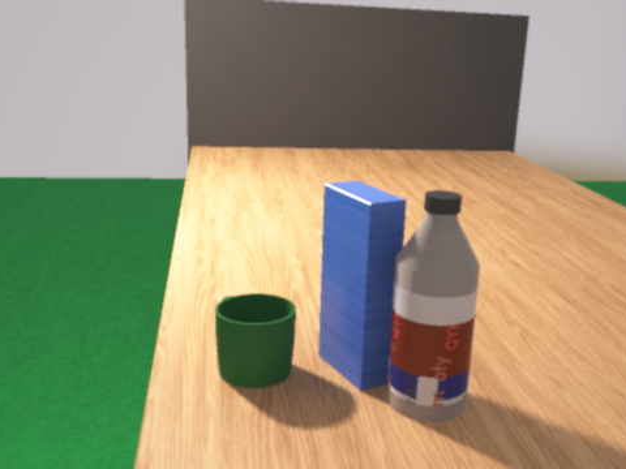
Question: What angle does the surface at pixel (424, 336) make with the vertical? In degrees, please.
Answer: approximately 0°

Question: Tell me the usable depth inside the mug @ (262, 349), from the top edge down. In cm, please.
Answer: approximately 6 cm

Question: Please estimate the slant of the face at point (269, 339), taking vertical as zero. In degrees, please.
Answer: approximately 1°

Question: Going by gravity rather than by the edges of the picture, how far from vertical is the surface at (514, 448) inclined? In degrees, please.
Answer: approximately 90°

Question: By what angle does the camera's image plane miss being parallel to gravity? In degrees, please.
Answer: approximately 17°

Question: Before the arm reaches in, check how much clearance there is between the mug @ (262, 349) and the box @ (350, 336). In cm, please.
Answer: approximately 3 cm

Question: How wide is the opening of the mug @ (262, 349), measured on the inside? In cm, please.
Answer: approximately 7 cm

